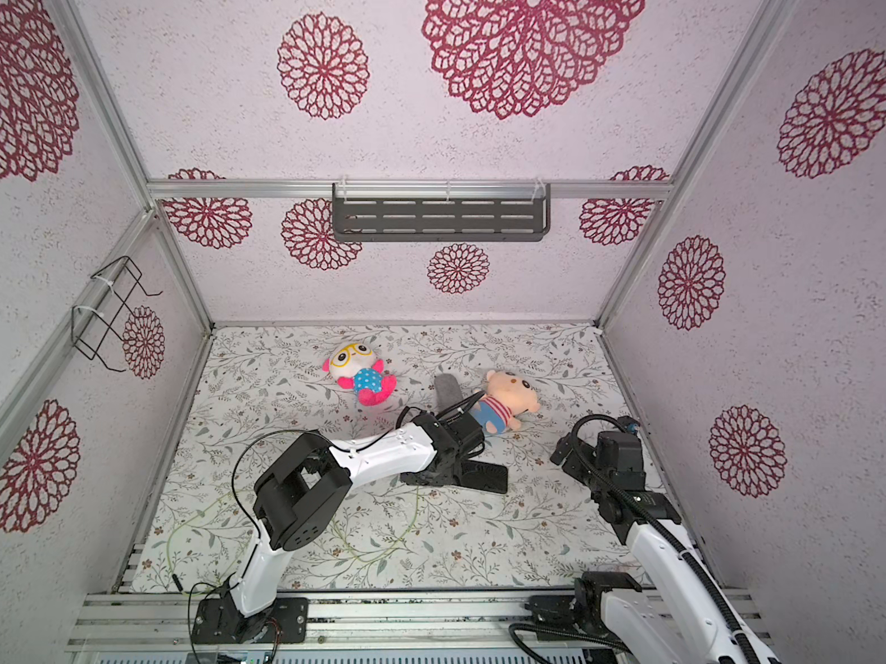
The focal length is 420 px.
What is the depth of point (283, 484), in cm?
52.3
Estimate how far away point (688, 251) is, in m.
0.942
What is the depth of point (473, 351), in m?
1.177
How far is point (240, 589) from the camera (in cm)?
61.8
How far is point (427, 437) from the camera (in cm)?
64.2
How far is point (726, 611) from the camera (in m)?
0.452
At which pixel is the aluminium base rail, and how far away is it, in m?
(373, 623), 0.766 m
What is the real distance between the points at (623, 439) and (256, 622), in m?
0.635
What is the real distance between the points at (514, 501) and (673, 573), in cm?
40.9
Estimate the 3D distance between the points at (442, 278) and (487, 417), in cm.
42.7
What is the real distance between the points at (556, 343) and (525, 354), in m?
0.104
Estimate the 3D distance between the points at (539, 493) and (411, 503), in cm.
28.0
